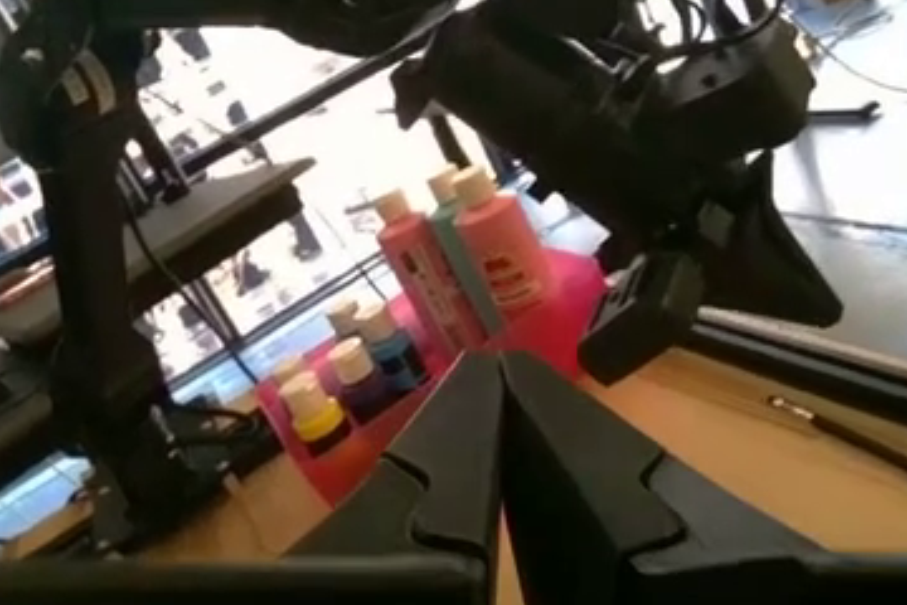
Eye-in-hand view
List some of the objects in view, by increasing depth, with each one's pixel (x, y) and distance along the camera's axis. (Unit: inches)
dark blue paint bottle: [361, 389], 22.1 in
dark blue paint bottle: [394, 351], 23.6 in
teal paint bottle: [442, 218], 23.7 in
pink paint bottle: [409, 243], 24.8 in

